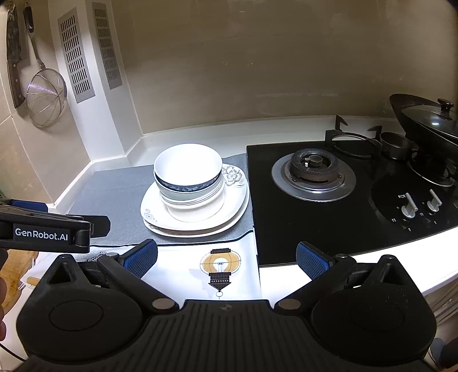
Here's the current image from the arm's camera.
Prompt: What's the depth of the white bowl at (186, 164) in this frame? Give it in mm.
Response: The depth is 355 mm.

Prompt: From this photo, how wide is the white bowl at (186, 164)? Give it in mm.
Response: Approximately 113 mm.

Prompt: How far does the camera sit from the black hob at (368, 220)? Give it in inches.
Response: About 13.9 in.

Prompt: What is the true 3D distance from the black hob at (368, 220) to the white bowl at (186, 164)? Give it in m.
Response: Roughly 0.361 m.

